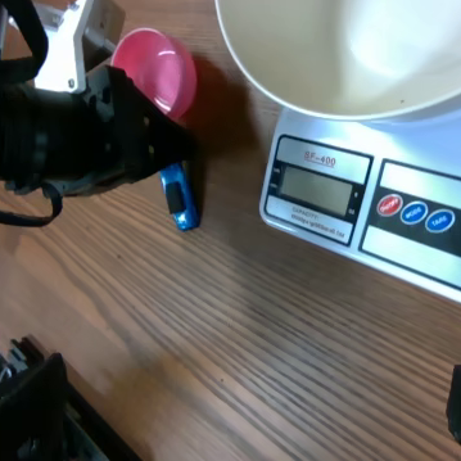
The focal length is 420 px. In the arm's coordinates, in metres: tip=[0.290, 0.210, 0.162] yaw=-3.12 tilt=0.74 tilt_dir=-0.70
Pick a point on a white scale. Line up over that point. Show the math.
White scale: at (403, 193)
Spot straight below the gripper: (435, 298)
Error right in the picture ≈ -0.012 m
Error up in the picture ≈ 0.059 m
Picture right, in the arm's axes = (cos(yaw), sin(yaw)) = (cos(-3.12), sin(-3.12)) = (-1.000, -0.022)
Picture up, in the arm's axes = (-sin(yaw), cos(yaw)) = (0.022, -1.000)
Move = error right × picture right + error up × picture up = -0.012 × (-1.000, -0.022) + 0.059 × (0.022, -1.000) = (0.013, -0.059) m
Target = tip + move = (0.290, 0.210) + (0.013, -0.059) = (0.303, 0.151) m
Distance to move = √(0.013² + (-0.059)²) = 0.060 m
Lined up to begin with (within 0.02 m)? 0.060 ≥ 0.02, so no
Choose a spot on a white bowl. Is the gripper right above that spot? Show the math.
White bowl: at (352, 58)
Spot straight below the gripper: (435, 298)
Error right in the picture ≈ -0.035 m
Error up in the picture ≈ 0.134 m
Picture right, in the arm's axes = (cos(yaw), sin(yaw)) = (cos(-3.12), sin(-3.12)) = (-1.000, -0.022)
Picture up, in the arm's axes = (-sin(yaw), cos(yaw)) = (0.022, -1.000)
Move = error right × picture right + error up × picture up = -0.035 × (-1.000, -0.022) + 0.134 × (0.022, -1.000) = (0.038, -0.133) m
Target = tip + move = (0.290, 0.210) + (0.038, -0.133) = (0.328, 0.077) m
Distance to move = √(0.038² + (-0.133)²) = 0.138 m
Lined up (within 0.02 m)? 0.138 ≥ 0.02, so no
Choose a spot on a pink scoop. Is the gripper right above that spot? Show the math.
Pink scoop: at (153, 57)
Spot straight below the gripper: (435, 298)
Error right in the picture ≈ -0.211 m
Error up in the picture ≈ 0.183 m
Picture right, in the arm's axes = (cos(yaw), sin(yaw)) = (cos(-3.12), sin(-3.12)) = (-1.000, -0.022)
Picture up, in the arm's axes = (-sin(yaw), cos(yaw)) = (0.022, -1.000)
Move = error right × picture right + error up × picture up = -0.211 × (-1.000, -0.022) + 0.183 × (0.022, -1.000) = (0.215, -0.178) m
Target = tip + move = (0.290, 0.210) + (0.215, -0.178) = (0.505, 0.032) m
Distance to move = √(0.215² + (-0.178)²) = 0.279 m
Lined up (within 0.02 m)? 0.279 ≥ 0.02, so no
